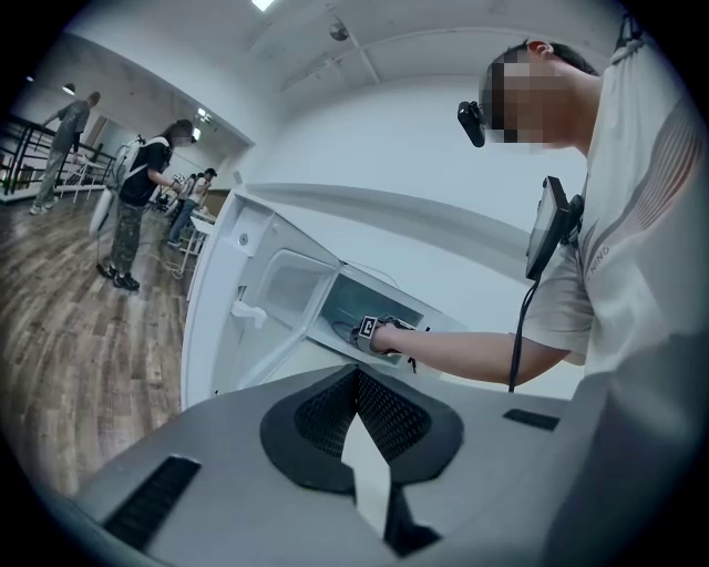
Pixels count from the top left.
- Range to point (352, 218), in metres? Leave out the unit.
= 1.130
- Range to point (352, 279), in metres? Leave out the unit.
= 0.470
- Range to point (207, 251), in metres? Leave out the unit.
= 0.088
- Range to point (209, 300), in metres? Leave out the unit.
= 0.093
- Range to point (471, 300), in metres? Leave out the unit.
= 0.695
